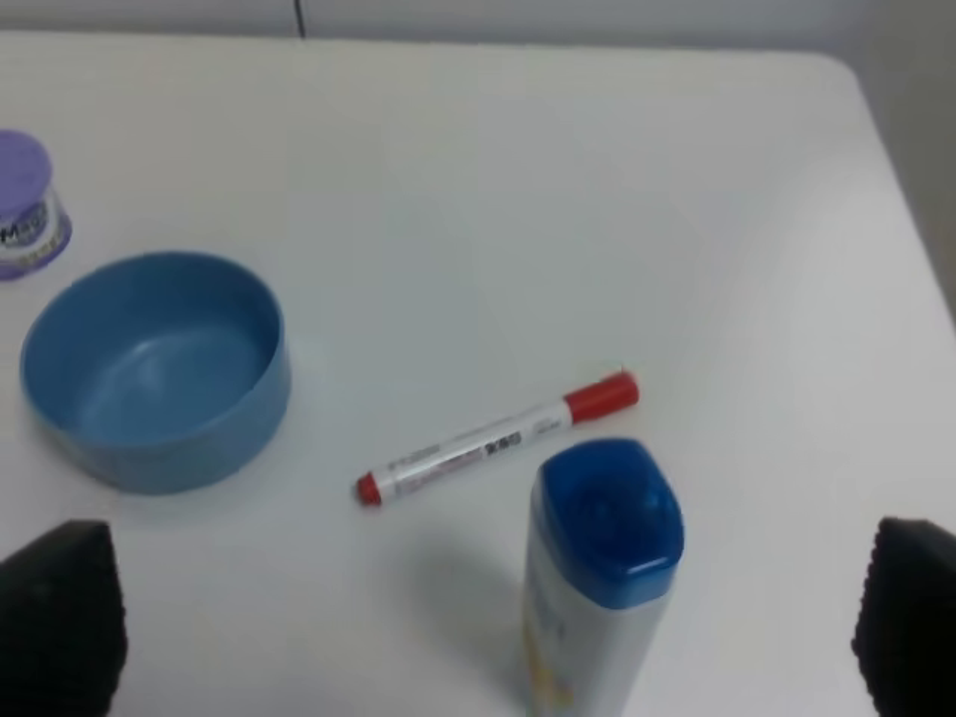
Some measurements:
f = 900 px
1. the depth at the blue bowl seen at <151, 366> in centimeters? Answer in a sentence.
The distance between the lens and the blue bowl seen at <151, 366> is 44.2 cm.
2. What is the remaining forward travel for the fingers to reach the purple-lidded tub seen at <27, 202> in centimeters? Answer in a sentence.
For the fingertips to be even with the purple-lidded tub seen at <27, 202>, the arm must advance 35.6 cm.
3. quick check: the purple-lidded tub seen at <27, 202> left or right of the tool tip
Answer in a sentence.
Aligning the TCP with the purple-lidded tub seen at <27, 202> requires a shift to the left.
